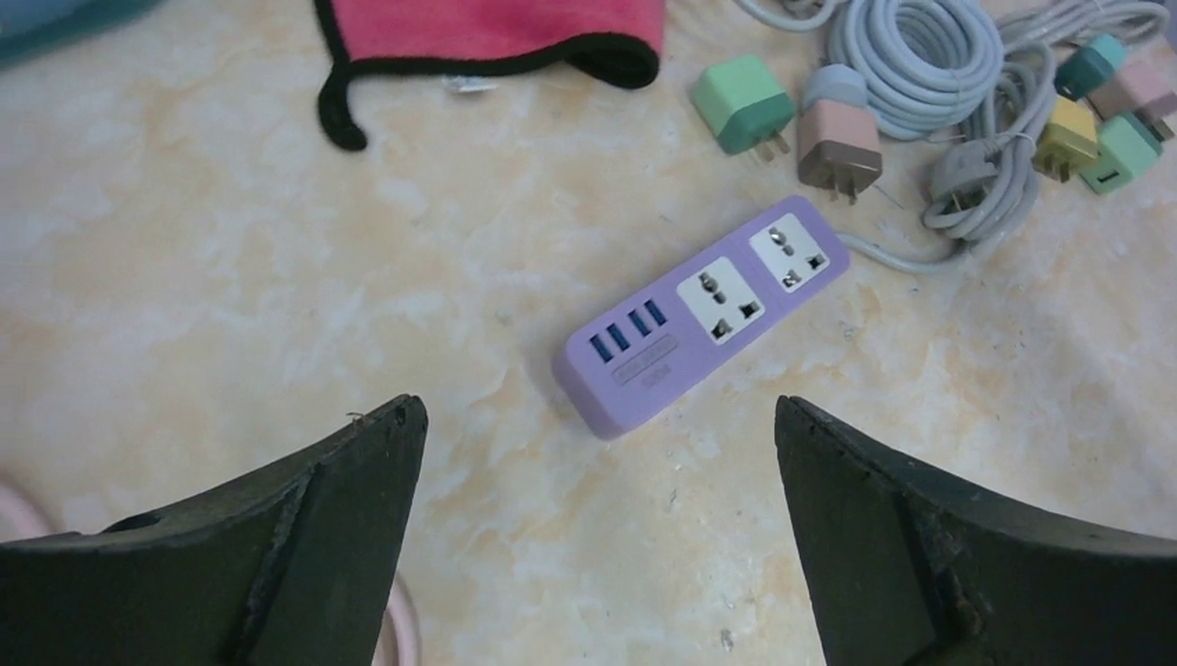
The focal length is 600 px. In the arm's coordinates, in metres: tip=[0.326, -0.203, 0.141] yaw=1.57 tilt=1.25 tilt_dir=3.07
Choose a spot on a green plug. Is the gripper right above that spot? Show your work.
Green plug: at (741, 100)
Where the gripper would land: (534, 479)
Error right in the image ≈ 0.100 m
Error up in the image ≈ 0.203 m
Image right, in the arm's axes = (cos(yaw), sin(yaw)) = (cos(1.57), sin(1.57)) = (0.001, 1.000)
Image up, in the arm's axes = (-sin(yaw), cos(yaw)) = (-1.000, 0.001)
Move = error right · image right + error up · image up = 0.100 · (0.001, 1.000) + 0.203 · (-1.000, 0.001) = (-0.203, 0.100) m
New position = tip + move = (0.326, -0.203) + (-0.203, 0.100) = (0.123, -0.103) m
Length of the move = √((-0.203)² + 0.100²) = 0.226 m
Lined up (within 0.02 m)? 0.226 ≥ 0.02, so no
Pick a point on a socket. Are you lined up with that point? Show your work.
Socket: at (630, 361)
Where the gripper would land: (534, 479)
Error right in the image ≈ 0.035 m
Error up in the image ≈ 0.047 m
Image right, in the arm's axes = (cos(yaw), sin(yaw)) = (cos(1.57), sin(1.57)) = (0.001, 1.000)
Image up, in the arm's axes = (-sin(yaw), cos(yaw)) = (-1.000, 0.001)
Move = error right · image right + error up · image up = 0.035 · (0.001, 1.000) + 0.047 · (-1.000, 0.001) = (-0.047, 0.035) m
New position = tip + move = (0.326, -0.203) + (-0.047, 0.035) = (0.279, -0.168) m
Length of the move = √((-0.047)² + 0.035²) = 0.059 m
Lined up (within 0.02 m)? 0.059 ≥ 0.02, so no
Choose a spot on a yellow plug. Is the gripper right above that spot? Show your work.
Yellow plug: at (1068, 142)
Where the gripper would land: (534, 479)
Error right in the image ≈ 0.332 m
Error up in the image ≈ 0.221 m
Image right, in the arm's axes = (cos(yaw), sin(yaw)) = (cos(1.57), sin(1.57)) = (0.001, 1.000)
Image up, in the arm's axes = (-sin(yaw), cos(yaw)) = (-1.000, 0.001)
Move = error right · image right + error up · image up = 0.332 · (0.001, 1.000) + 0.221 · (-1.000, 0.001) = (-0.221, 0.332) m
New position = tip + move = (0.326, -0.203) + (-0.221, 0.332) = (0.105, 0.129) m
Length of the move = √((-0.221)² + 0.332²) = 0.399 m
Lined up (within 0.02 m)? 0.399 ≥ 0.02, so no
